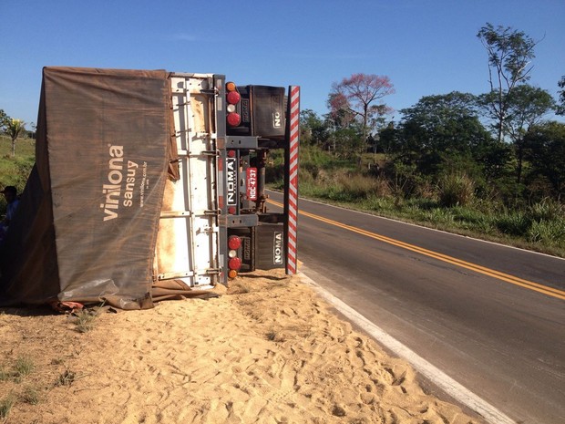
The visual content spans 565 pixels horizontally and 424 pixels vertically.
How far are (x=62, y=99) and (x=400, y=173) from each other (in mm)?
23352

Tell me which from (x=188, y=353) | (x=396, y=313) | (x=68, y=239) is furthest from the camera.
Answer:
(x=396, y=313)

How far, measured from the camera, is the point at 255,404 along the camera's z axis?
3.48m

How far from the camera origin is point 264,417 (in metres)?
3.32

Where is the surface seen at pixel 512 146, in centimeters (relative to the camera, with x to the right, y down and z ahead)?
(1372, -391, 2670)

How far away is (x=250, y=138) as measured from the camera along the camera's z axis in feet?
20.9

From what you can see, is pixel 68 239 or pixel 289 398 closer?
pixel 289 398

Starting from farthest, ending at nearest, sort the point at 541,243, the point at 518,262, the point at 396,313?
the point at 541,243 → the point at 518,262 → the point at 396,313

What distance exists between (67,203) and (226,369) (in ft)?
8.90

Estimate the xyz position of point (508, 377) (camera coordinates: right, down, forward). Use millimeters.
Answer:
(2156, 1586, 4281)

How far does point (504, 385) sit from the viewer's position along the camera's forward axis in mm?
4137

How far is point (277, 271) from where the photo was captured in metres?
7.77

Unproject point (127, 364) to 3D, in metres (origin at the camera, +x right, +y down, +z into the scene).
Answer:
(-1.41, 1.38, 4.05)

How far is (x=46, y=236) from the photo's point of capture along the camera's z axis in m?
5.16

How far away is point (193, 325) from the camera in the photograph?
5078mm

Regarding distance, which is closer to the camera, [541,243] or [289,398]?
[289,398]

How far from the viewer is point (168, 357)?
423cm

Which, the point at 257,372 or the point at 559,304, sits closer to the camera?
the point at 257,372

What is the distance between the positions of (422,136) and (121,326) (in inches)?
1076

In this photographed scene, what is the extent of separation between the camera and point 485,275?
327 inches

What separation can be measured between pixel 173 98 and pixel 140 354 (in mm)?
3215

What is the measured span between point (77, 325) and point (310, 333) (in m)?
2.53

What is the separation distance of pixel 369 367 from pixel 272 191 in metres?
25.6
